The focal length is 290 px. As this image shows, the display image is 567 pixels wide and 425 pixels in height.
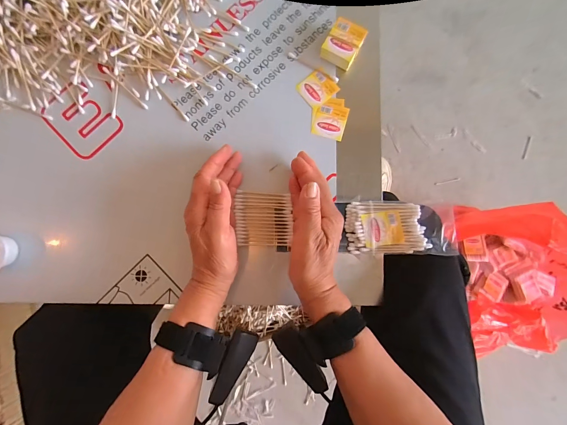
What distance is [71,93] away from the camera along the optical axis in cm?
35.4

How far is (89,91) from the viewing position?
0.357 m

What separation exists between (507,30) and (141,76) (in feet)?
3.570

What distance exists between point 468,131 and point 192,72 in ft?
2.676

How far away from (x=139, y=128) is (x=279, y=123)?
0.176 m

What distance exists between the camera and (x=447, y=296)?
315mm

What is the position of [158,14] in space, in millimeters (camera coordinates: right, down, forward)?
(-153, -243, 349)

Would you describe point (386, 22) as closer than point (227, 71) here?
No

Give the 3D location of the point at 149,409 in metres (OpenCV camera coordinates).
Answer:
(-0.107, 0.157, 0.229)

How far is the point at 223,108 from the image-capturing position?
1.187 ft

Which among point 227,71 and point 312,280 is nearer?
point 312,280

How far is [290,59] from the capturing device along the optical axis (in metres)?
0.366

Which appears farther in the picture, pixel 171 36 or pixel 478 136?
pixel 478 136

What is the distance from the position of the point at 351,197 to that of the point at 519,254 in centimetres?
55.6

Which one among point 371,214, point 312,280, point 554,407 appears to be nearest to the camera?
point 312,280

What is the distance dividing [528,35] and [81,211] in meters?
1.257

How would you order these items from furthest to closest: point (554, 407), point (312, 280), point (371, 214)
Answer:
point (554, 407), point (371, 214), point (312, 280)

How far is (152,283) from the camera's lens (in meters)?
0.345

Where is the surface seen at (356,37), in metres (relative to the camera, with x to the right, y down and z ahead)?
(0.087, -0.210, 0.344)

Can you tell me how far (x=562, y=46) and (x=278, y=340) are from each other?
1208mm

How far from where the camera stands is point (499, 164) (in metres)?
0.843

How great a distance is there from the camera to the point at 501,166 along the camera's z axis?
0.841m

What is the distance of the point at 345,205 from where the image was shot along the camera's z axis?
35.6cm
